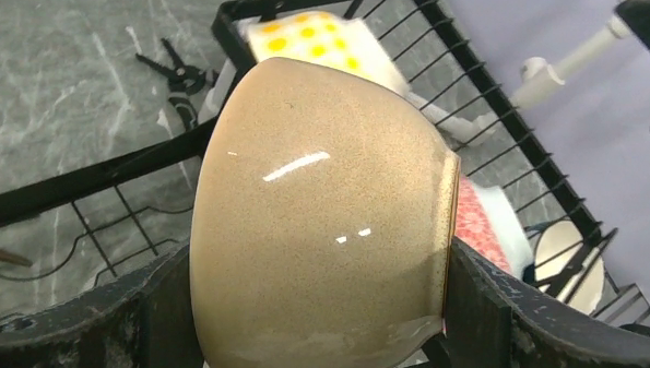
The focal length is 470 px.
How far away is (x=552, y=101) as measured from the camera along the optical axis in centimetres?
82.9

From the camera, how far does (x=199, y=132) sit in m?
0.434

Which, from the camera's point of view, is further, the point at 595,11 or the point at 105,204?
the point at 595,11

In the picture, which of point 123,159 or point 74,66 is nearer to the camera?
point 123,159

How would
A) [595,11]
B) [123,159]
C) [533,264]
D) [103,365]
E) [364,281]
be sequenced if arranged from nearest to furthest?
1. [103,365]
2. [364,281]
3. [533,264]
4. [123,159]
5. [595,11]

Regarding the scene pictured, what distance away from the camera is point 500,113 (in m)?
0.389

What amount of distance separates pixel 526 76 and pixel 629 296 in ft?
1.405

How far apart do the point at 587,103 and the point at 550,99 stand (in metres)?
0.068

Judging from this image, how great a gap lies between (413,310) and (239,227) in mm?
50

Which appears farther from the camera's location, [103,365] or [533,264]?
[533,264]

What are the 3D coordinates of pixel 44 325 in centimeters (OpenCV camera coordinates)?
(-4.5, 2.3, 7.8)

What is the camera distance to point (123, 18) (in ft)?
1.811

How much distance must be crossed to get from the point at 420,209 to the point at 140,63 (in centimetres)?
49.2

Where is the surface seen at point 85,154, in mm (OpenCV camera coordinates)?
(-228, -28, 461)

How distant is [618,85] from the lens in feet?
2.410

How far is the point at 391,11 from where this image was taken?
0.807 meters

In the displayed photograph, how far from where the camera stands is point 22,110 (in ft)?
1.488

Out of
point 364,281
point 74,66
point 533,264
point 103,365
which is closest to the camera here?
point 103,365

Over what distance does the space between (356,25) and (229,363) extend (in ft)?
0.641

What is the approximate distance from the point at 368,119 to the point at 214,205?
0.046m

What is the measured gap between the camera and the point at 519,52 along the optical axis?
86.2 centimetres

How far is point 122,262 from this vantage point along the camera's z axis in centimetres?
43.2

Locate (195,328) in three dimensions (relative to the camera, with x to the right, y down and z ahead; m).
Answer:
(-0.031, 0.035, 0.115)
